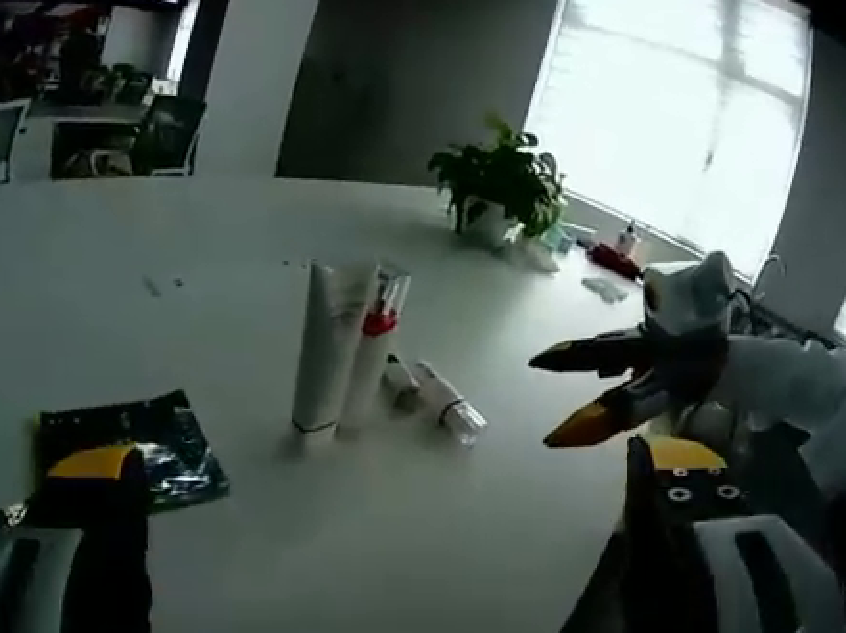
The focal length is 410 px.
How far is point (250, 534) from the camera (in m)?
0.233
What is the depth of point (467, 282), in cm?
81.4
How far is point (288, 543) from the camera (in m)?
0.236
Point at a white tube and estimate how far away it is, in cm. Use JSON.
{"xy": [340, 290], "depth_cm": 27.4}
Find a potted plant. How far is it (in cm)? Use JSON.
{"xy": [503, 185], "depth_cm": 103.6}
